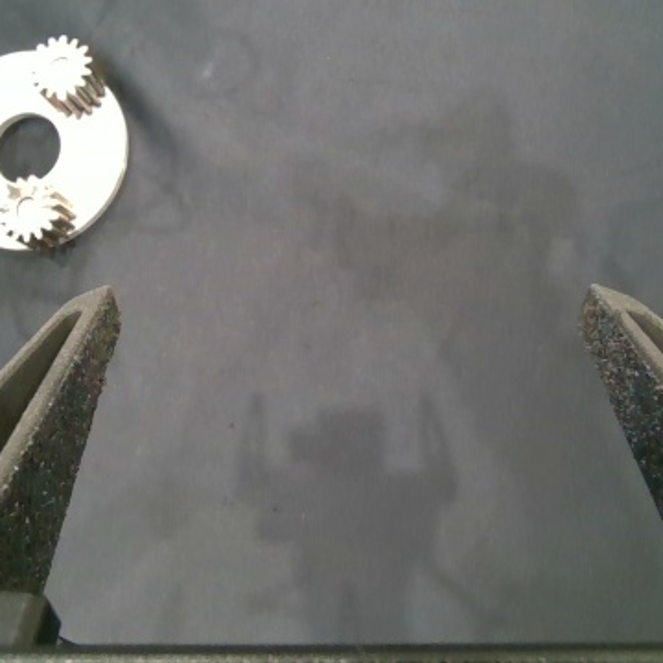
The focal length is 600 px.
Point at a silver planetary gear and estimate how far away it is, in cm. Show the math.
Location: (37, 210)
Endpoints: (19, 240), (50, 188)
Apparent size = sqrt((50 - 19)**2 + (240 - 188)**2) = 61 px
Actual size ~ 3.9 cm
Distance from the camera = focal length * actual size / apparent size = 600 * 3.9 / 61 = 38.4 cm
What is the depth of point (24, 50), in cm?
41.5
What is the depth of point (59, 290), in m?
0.40
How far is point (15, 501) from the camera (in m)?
0.08
